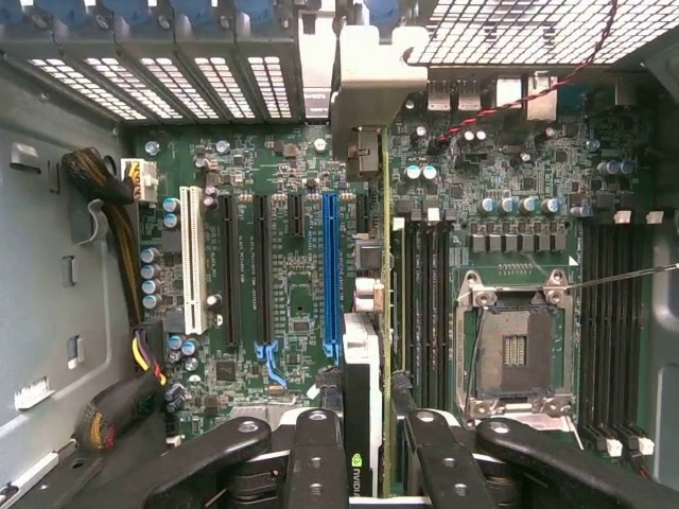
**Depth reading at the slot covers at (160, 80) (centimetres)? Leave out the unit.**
17.7

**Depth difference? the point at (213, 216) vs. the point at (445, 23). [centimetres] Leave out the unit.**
7.6

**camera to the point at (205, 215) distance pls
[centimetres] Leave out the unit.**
25.2

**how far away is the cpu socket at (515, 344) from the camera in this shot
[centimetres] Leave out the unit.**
26.5

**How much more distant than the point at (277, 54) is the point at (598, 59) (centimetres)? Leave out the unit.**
6.3

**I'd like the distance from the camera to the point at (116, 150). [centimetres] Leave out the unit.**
24.0

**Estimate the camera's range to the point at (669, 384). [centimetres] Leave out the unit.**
25.8

